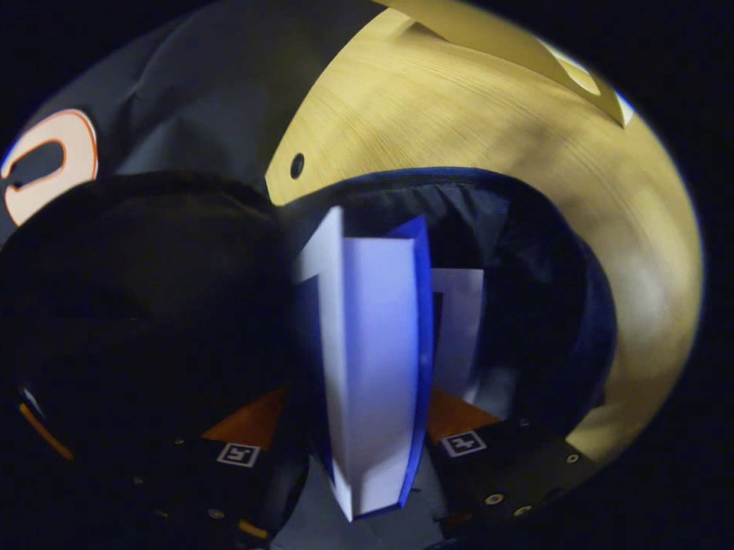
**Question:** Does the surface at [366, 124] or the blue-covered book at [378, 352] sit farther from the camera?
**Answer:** surface at [366, 124]

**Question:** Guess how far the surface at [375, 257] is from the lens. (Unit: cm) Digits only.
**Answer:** 7.2

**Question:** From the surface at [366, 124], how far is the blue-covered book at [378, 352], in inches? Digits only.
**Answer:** 11.7

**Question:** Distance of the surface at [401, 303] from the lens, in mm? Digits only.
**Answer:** 74

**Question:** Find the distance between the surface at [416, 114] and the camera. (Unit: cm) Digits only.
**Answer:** 19.8

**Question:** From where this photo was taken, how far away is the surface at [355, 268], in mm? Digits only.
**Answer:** 70

